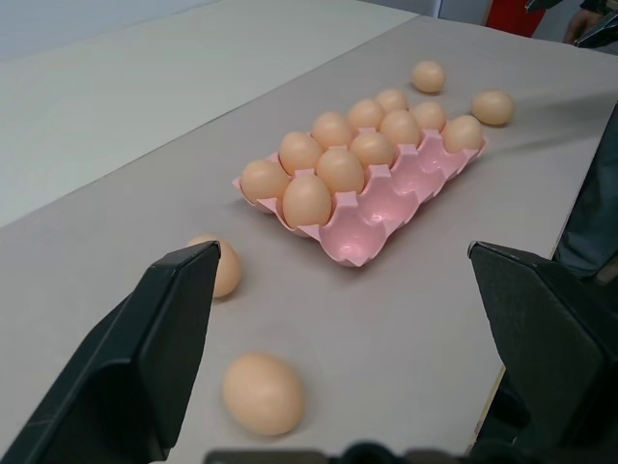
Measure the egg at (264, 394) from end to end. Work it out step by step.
Actual size ≈ 4.2 cm
Endpoints: (222, 394), (304, 394)
Size in the image = 304 - 222 = 82 px
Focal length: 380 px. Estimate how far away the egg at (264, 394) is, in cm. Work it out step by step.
Depth = focal length · actual size / size in the image = 380 · 4.2 / 82 = 19.5 cm
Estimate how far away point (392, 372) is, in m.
0.222
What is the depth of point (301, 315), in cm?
25.1
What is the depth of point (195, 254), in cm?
8.7
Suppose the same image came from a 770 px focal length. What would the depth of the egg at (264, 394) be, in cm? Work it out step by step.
Depth = focal length · actual size / size in the image = 770 · 4.2 / 82 = 39.4 cm
